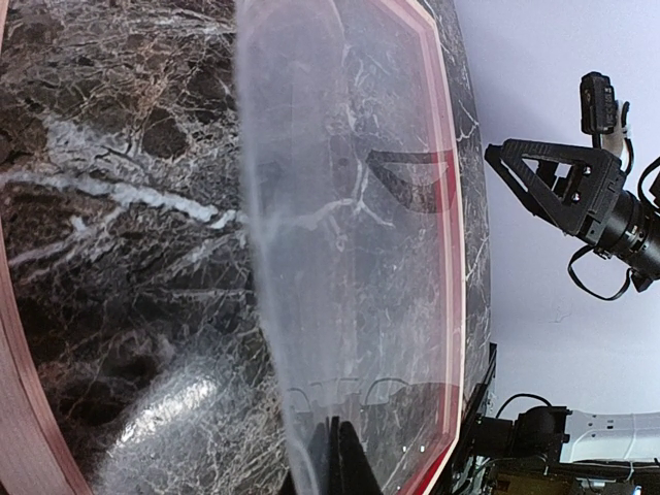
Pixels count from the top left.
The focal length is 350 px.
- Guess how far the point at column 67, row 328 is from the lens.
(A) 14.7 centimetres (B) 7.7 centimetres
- B
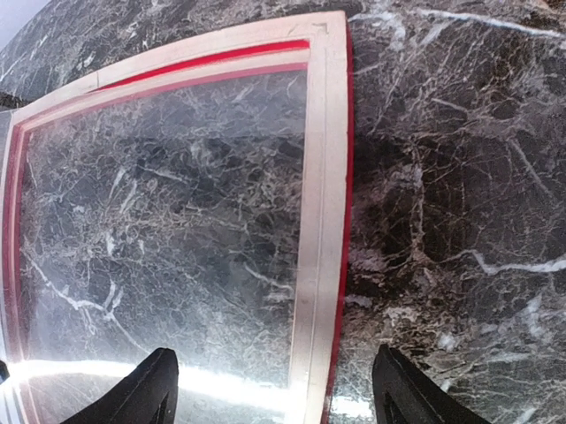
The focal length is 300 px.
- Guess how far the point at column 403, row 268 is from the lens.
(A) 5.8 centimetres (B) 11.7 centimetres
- B
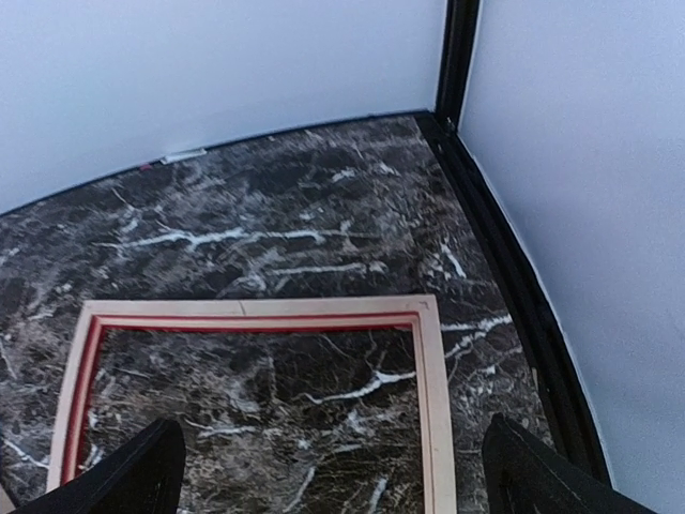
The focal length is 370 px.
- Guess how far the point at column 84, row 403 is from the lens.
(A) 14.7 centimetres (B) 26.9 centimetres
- B
